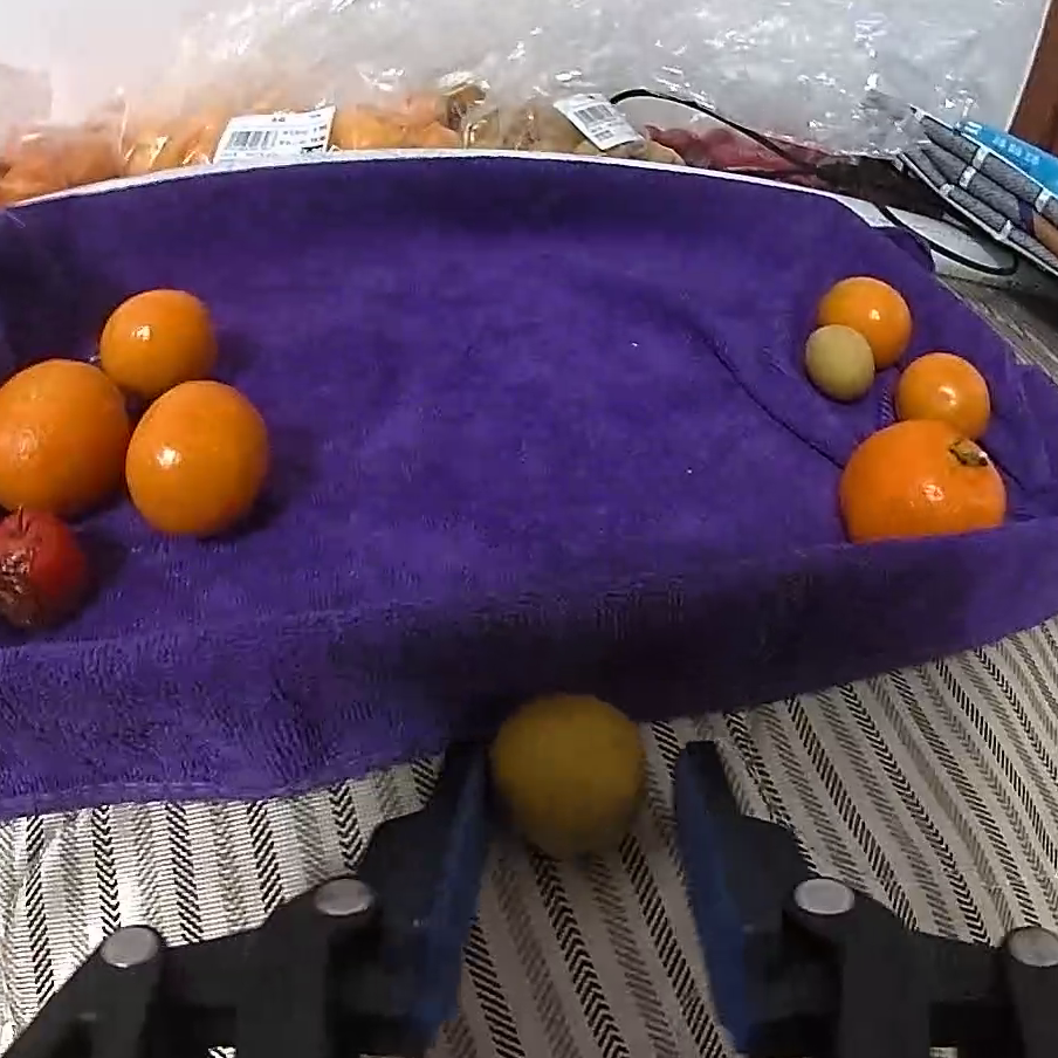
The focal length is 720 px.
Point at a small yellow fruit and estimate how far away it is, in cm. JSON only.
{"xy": [569, 756], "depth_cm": 10.8}
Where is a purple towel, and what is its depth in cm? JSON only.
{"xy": [556, 445], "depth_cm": 18.3}
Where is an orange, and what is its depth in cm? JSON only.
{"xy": [198, 445], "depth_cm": 13.0}
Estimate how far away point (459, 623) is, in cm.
10.5
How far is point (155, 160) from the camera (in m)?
0.253
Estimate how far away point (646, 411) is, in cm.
20.0
